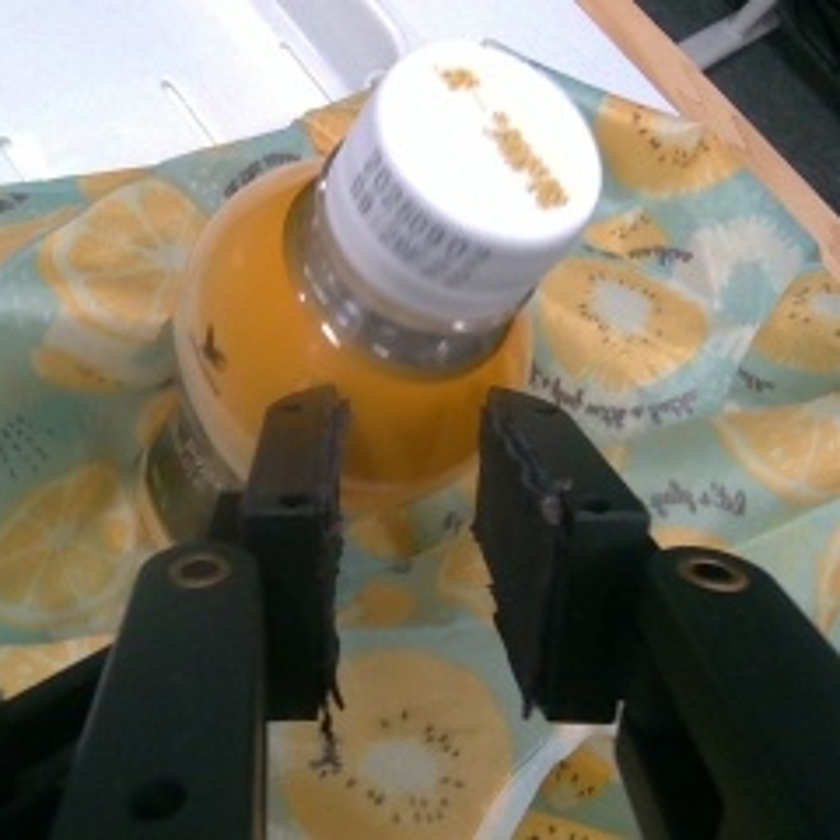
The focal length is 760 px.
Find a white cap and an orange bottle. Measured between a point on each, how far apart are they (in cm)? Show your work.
White cap: at (463, 180), depth ≈ 7.6 cm
Orange bottle: at (376, 257), depth ≈ 8.3 cm
Offset across the image ≈ 1.0 cm
Depth offset = 8.3 − 7.6 = 0.7 cm
Straight-line distance = √(offset across the image² + depth offset²) = √(1.0² + 0.7²) = 1.2 cm
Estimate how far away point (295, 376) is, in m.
0.099
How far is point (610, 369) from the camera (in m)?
0.214
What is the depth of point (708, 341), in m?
0.210
